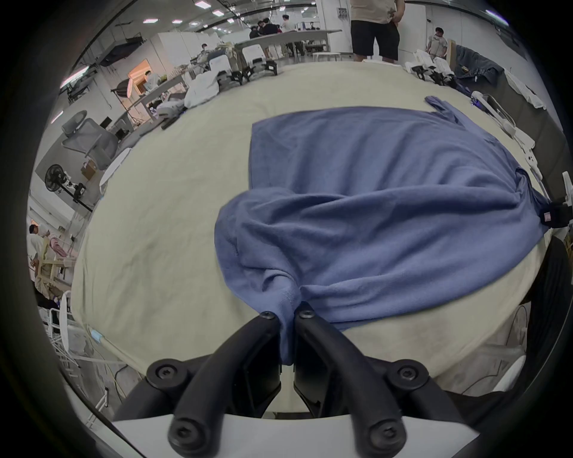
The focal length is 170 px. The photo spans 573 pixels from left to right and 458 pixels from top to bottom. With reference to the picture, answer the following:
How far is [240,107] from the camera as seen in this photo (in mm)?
346

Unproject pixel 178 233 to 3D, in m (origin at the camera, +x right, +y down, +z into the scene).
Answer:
(-0.132, 0.005, 0.178)

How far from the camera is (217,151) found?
250 mm

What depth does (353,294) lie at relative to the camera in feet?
0.36

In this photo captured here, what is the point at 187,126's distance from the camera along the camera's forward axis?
1.242 ft

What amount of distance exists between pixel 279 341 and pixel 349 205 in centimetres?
10.8

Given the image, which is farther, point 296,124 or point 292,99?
point 292,99

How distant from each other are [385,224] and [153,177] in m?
0.40

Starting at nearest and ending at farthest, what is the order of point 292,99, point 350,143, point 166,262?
1. point 166,262
2. point 350,143
3. point 292,99

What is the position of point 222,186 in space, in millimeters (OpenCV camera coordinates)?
(-82, -54, 201)

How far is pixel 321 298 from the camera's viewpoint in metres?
0.12

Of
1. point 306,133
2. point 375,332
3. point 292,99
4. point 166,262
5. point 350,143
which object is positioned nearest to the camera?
point 375,332

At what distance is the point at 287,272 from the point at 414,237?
4.39 inches

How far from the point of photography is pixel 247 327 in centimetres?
7.6

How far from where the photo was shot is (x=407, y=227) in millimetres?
124

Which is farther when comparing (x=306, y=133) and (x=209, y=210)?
(x=306, y=133)

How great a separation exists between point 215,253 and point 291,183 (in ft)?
0.35

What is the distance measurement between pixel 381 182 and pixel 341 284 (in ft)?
0.39

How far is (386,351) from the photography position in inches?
3.61

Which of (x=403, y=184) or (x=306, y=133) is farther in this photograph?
(x=306, y=133)

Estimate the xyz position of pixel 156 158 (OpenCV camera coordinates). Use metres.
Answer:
(-0.330, -0.179, 0.320)

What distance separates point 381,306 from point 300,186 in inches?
5.36

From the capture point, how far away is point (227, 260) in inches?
5.37
